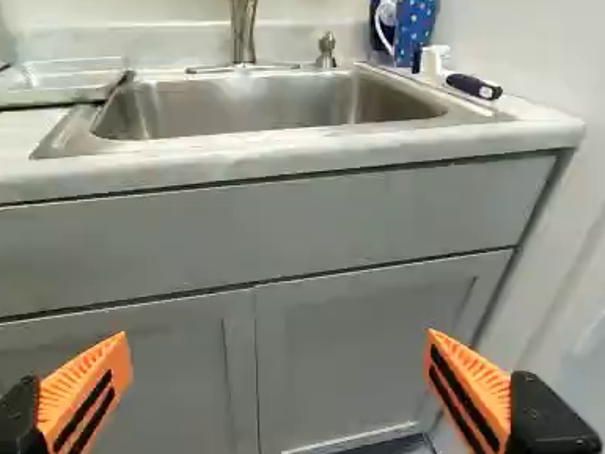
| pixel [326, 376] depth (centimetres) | 64.3 |
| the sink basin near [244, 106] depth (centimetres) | 86.1 |
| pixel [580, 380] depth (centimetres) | 62.3 |
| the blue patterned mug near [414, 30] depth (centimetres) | 86.4 |
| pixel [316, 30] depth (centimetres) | 96.3 |
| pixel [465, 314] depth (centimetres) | 66.9 |
